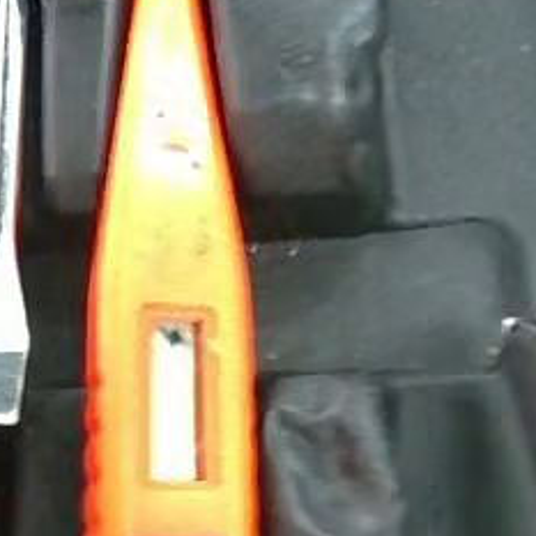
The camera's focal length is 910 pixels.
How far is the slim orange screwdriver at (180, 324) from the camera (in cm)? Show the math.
Actual size: about 1.8 cm
Edge pixels: (90, 324), (251, 324)
Size in pixels = 251 - 90 = 161 px
Distance from the camera = focal length * actual size / size in pixels = 910 * 1.8 / 161 = 10.2 cm
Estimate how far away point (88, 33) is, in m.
0.111
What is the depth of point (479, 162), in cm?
11.5
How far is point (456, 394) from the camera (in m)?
0.108
